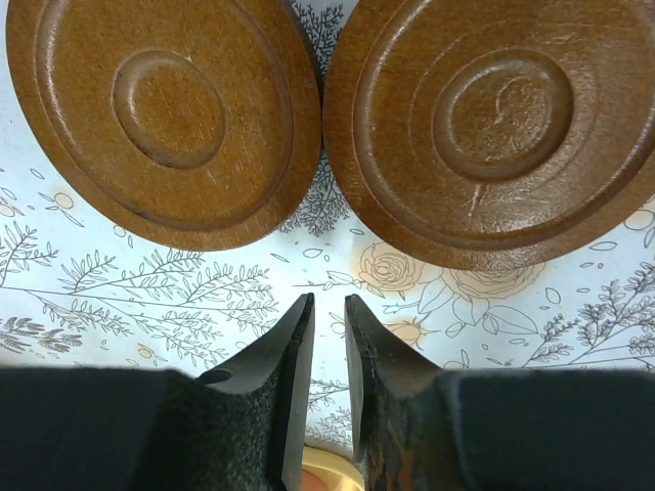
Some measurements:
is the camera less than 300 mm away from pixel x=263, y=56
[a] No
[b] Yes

b

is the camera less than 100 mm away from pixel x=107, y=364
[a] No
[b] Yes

a

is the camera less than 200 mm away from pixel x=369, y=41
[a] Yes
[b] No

a

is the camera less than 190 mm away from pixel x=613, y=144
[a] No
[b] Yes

b

